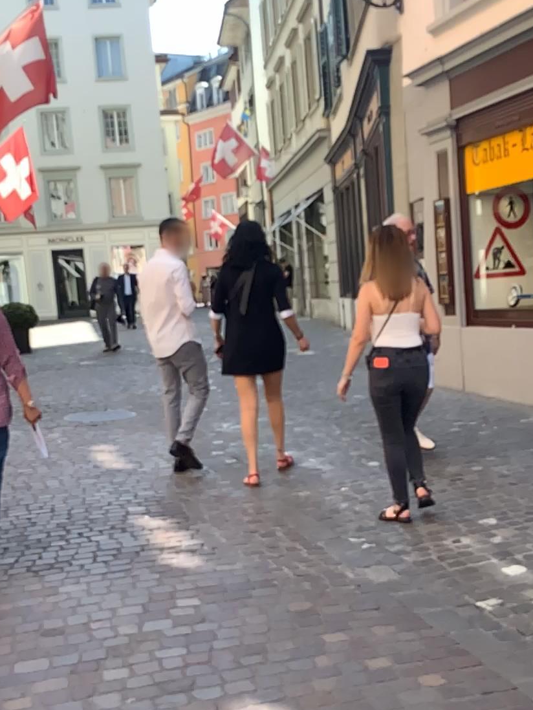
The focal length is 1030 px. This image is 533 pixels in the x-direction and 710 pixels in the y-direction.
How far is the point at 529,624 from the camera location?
12.3 feet

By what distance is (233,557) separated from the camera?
15.9ft

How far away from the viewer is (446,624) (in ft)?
12.5

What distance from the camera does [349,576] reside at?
176 inches

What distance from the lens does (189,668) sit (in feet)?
11.5

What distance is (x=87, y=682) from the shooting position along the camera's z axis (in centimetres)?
343

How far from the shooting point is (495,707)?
307cm

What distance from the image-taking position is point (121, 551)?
499 centimetres
